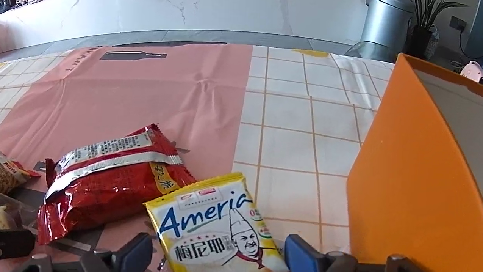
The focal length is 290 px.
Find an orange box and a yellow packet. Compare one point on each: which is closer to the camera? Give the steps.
Orange box: pixel (424, 181), depth ≈ 10.1 cm
Yellow packet: pixel (219, 241), depth ≈ 14.8 cm
Compare the depths: 10.1 < 14.8
Closer: orange box
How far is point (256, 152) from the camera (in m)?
0.24
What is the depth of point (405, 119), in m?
0.13
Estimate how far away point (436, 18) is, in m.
1.34
